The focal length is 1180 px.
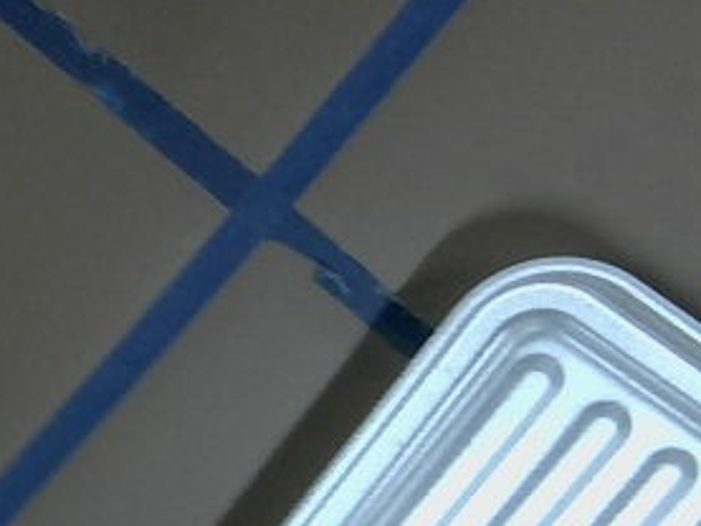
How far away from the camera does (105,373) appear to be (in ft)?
0.918

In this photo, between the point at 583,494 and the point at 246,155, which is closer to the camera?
the point at 246,155

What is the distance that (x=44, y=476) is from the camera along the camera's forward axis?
284mm

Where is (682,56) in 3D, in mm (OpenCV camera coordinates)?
(73, -46, 276)

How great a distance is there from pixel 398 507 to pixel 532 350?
1.96 inches

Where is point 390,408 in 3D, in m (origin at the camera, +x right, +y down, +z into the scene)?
(0.009, 0.034, 0.279)

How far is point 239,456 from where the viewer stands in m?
0.287

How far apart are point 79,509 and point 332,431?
66 mm

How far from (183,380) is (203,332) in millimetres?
13

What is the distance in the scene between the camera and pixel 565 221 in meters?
0.281

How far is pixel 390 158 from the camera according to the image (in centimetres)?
27.5

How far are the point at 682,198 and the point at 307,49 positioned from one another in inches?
3.62

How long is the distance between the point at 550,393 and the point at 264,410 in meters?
0.067

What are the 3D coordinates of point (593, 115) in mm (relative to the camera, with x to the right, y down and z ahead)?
(54, -33, 277)

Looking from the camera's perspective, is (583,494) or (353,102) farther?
(583,494)

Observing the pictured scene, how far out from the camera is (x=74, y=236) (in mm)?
273

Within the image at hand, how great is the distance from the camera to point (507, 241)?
28.1 centimetres

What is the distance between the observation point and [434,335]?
0.901ft

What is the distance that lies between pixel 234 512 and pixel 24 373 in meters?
0.062

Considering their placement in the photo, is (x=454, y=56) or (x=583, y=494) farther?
(x=583, y=494)

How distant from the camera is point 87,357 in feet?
0.915
